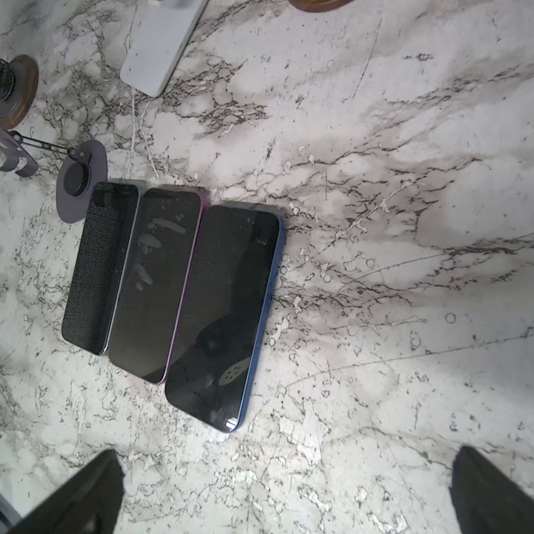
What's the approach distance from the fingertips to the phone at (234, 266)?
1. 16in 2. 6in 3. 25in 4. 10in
2. 6in
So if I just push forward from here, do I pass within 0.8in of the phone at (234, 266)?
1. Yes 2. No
2. No
